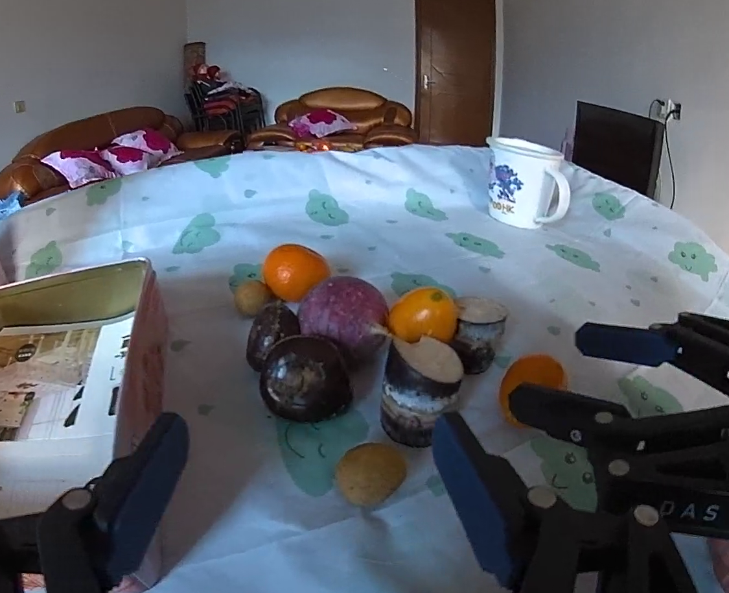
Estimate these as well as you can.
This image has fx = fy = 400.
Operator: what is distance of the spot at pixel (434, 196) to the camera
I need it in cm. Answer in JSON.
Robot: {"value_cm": 48.9}
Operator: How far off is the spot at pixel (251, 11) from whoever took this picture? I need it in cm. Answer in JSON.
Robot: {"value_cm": 345.3}
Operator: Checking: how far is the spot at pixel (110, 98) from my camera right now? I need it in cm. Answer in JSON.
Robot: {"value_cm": 262.5}
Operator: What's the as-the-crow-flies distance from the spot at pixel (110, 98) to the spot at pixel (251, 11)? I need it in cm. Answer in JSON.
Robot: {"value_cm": 193.4}
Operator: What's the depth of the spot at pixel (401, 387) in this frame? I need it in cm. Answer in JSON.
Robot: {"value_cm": 16.8}
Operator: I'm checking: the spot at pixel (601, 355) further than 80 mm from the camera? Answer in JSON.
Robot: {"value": true}
